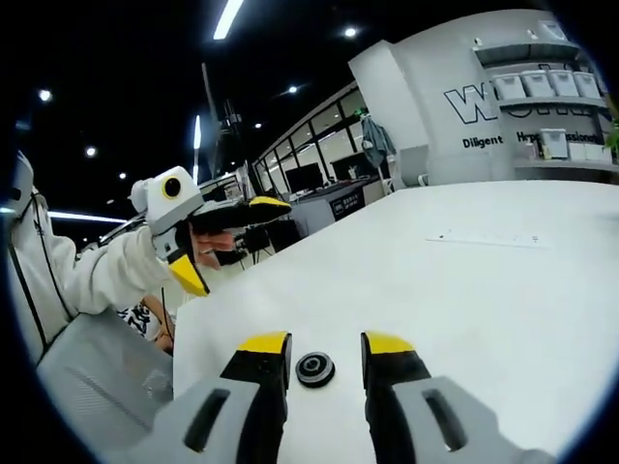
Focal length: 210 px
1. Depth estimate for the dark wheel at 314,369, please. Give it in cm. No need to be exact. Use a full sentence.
The dark wheel at 314,369 is at a depth of 18 cm.
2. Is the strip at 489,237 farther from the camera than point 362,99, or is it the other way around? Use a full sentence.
Between the strip at 489,237 and point 362,99, the one lying at greater depth is point 362,99.
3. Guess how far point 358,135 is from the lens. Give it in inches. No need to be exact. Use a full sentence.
The range from the camera to point 358,135 is 135 in.
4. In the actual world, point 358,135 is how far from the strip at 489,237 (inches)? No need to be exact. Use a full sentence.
distance from point 358,135 to the strip at 489,237 is roughly 145 in
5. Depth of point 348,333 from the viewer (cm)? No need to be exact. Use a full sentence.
The depth of point 348,333 is 24 cm.
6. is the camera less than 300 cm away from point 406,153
Yes.
